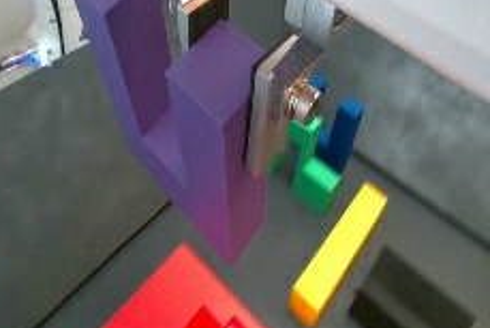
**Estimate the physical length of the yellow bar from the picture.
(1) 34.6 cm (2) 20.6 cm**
(2)

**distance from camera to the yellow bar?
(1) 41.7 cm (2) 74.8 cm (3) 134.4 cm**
(1)

